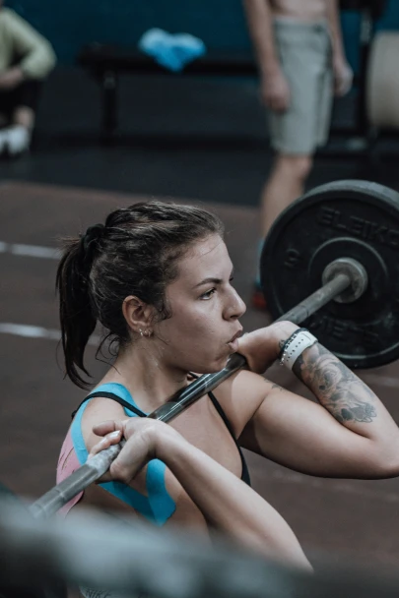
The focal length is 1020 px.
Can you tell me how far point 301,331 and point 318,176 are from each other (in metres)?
4.11

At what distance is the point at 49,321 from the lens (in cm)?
380

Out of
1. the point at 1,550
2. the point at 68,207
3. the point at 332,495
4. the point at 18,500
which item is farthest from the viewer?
the point at 68,207

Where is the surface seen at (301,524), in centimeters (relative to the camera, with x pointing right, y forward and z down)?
(26, 256, 57)

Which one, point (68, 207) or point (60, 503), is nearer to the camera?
point (60, 503)

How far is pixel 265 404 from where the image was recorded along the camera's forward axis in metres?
1.55

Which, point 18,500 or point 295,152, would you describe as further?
point 295,152

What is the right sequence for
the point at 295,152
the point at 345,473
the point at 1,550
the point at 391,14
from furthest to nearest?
the point at 391,14
the point at 295,152
the point at 345,473
the point at 1,550

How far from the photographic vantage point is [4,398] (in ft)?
10.5

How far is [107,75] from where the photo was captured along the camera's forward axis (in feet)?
21.1

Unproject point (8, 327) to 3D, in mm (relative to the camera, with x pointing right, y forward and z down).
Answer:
(-700, 3739, 103)

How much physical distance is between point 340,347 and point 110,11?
6708 mm

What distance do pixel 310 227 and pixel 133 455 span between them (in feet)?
2.92

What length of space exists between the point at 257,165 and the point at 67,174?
1.13 m

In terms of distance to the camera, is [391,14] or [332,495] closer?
[332,495]

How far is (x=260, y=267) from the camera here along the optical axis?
2043 millimetres

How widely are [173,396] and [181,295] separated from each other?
5.8 inches

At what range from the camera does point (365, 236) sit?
1912 mm

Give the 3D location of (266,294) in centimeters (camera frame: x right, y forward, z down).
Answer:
(13, 205, -1)

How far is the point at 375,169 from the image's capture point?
18.9 feet

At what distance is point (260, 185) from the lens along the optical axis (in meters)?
5.58

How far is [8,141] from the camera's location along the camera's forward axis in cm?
596

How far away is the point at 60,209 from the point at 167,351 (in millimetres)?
3705
